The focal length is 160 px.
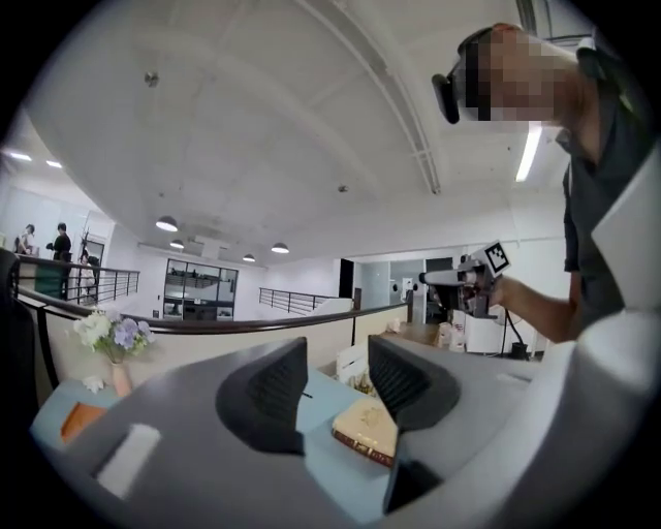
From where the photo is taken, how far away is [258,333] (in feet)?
2.212

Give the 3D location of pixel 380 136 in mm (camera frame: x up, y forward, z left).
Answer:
(2057, 2093, -763)

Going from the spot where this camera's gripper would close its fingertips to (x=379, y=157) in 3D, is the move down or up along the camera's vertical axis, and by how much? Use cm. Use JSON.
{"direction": "up", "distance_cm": 200.4}

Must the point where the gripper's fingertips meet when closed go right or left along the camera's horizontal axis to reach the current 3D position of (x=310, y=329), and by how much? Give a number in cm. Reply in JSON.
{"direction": "left", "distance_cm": 15.7}

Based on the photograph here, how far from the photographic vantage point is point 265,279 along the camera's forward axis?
6.886m

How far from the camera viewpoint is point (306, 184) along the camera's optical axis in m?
3.297

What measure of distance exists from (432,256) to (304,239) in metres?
4.290

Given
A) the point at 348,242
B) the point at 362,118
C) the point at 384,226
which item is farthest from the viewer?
the point at 348,242

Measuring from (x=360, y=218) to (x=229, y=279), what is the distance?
5899mm

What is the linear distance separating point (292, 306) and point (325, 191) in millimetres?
4083

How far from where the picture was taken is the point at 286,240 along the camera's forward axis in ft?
18.886

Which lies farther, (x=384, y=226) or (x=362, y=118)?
(x=384, y=226)

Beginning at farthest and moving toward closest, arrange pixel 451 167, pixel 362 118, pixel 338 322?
pixel 451 167
pixel 362 118
pixel 338 322

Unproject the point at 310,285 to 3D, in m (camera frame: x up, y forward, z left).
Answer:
(-0.831, 5.317, 0.824)

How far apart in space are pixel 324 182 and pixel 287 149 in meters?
1.108

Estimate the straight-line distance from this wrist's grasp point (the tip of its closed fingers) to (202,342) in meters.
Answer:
0.706

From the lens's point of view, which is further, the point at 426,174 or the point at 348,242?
the point at 348,242

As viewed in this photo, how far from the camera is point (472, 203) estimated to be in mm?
2511

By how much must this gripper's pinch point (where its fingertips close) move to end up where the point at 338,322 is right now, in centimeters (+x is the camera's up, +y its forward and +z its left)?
(-41.2, 102.4, -2.3)

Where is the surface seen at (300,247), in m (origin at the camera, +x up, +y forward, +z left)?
(0.500, 5.301, 1.182)

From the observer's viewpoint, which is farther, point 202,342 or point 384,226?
point 384,226

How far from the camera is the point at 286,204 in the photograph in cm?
397.5

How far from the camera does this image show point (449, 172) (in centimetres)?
237.9

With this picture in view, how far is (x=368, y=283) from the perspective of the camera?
558.7cm

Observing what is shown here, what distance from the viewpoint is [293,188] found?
11.175ft

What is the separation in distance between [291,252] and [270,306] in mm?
2605

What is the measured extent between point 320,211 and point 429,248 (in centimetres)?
301.2
